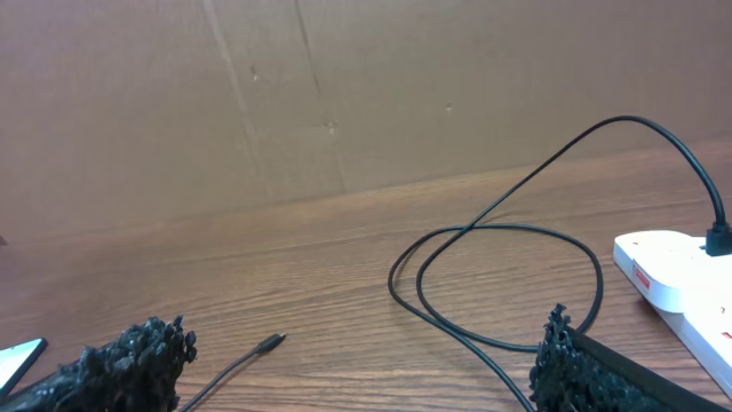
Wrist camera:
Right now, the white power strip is 27.4 centimetres from the gripper tips.
